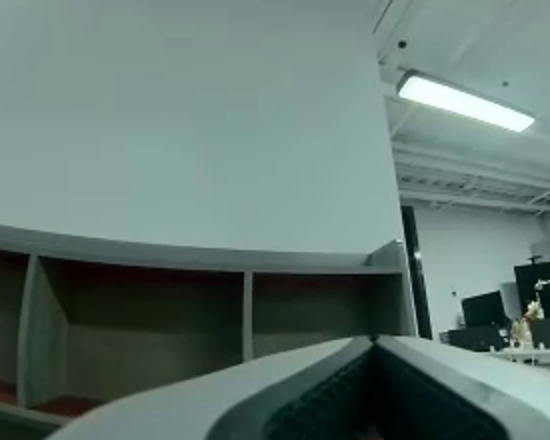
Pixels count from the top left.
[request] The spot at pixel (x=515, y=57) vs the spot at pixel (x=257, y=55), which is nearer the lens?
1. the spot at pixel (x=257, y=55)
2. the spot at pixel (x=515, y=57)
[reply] 1
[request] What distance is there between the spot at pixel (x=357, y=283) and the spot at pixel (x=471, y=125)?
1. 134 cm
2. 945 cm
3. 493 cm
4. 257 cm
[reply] 4
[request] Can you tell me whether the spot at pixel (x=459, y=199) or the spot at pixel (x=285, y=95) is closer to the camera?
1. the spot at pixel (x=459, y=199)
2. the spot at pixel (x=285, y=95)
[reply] 2
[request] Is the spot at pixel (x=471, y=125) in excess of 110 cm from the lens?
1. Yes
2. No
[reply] 1
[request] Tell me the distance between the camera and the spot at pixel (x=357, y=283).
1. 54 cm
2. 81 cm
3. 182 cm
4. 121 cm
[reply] 1
